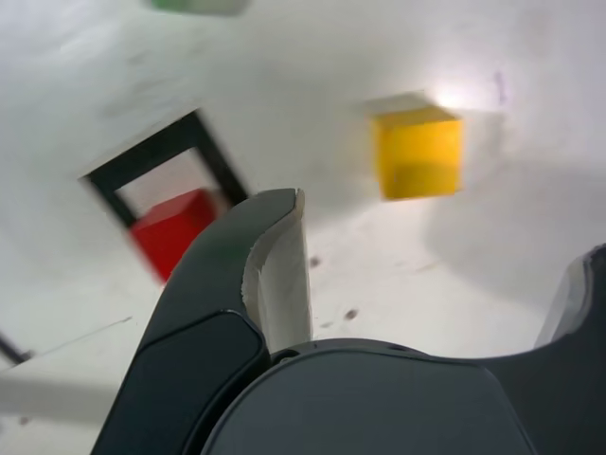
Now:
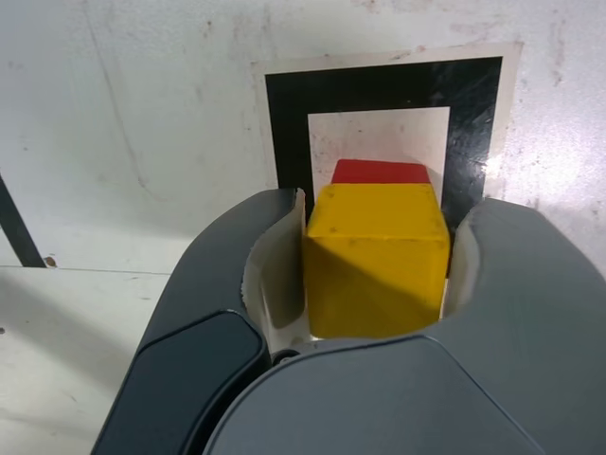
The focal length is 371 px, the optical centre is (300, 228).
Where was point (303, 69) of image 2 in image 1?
[100, 164]
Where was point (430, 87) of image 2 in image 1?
[173, 142]
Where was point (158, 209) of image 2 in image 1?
[74, 286]
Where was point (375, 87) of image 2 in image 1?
[144, 156]
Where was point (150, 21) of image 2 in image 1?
[4, 175]
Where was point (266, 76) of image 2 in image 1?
[83, 177]
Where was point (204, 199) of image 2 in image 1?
[95, 267]
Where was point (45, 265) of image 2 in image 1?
[29, 357]
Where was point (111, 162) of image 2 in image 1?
[30, 268]
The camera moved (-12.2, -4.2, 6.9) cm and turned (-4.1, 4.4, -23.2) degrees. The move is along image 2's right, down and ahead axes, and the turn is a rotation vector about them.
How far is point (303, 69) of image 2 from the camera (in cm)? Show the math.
Match in image 1: (100, 164)
Lens distortion: small
Corrected for the turn = (100, 164) rotated by (4.1, -4.4, 23.2) degrees = (108, 49)
Shift in x = 108 − 303 = -195 px
Pixels from centre = 108 − 300 = -192 px
Depth = (focal length × move right − pixels from centre × move ahead) ÷ shift = (371 × (-12.2) − (-192) × 6.9) ÷ (-195) = (-4526.2 − (-1324.8)) ÷ (-195) = -3201.4 ÷ (-195) = 16.4 cm
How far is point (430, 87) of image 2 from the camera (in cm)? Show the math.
Match in image 1: (173, 142)
Lens distortion: small
Corrected for the turn = (173, 142) rotated by (4.1, -4.4, 23.2) degrees = (190, 60)
Shift in x = 190 − 430 = -240 px
Pixels from centre = 190 − 300 = -110 px
Depth = (focal length × move right − pixels from centre × move ahead) ÷ shift = (371 × (-12.2) − (-110) × 6.9) ÷ (-240) = (-4526.2 − (-759)) ÷ (-240) = -3767.2 ÷ (-240) = 15.7 cm
